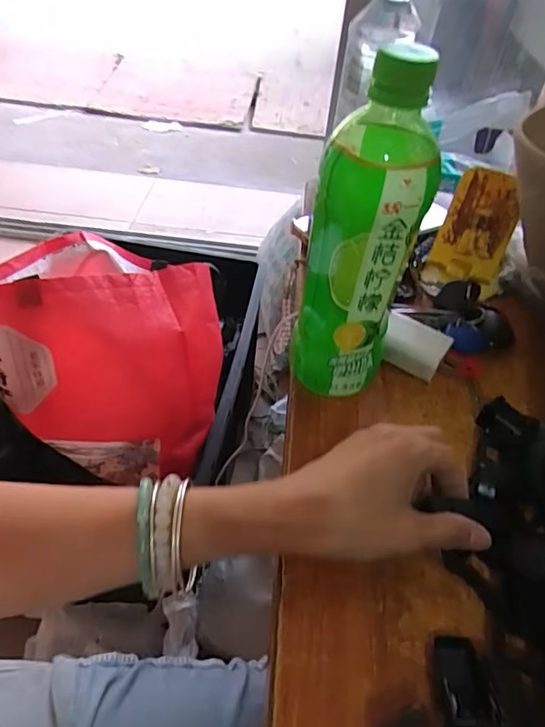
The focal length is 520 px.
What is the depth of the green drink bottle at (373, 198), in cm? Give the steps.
Edge pixels: (423, 44), (308, 389)
True size ~ 21.9 cm
Apparent size = sqrt((423 - 308)**2 + (389 - 44)**2) = 364 px
Distance from the camera = focal length * true size / apparent size = 520 * 21.9 / 364 = 31.3 cm
